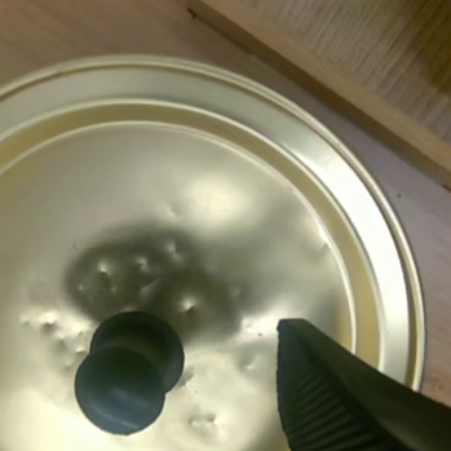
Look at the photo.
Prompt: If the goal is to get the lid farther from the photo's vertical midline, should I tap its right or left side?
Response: Right

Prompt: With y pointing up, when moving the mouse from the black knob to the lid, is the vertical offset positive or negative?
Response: Positive

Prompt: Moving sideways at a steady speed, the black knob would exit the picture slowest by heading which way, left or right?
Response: Right

